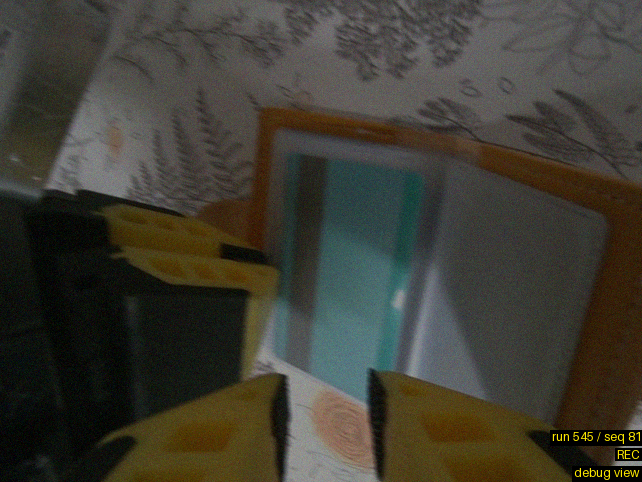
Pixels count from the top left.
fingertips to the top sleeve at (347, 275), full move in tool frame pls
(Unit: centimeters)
right: 0.8 cm, up: 0.2 cm and forward: 5.1 cm
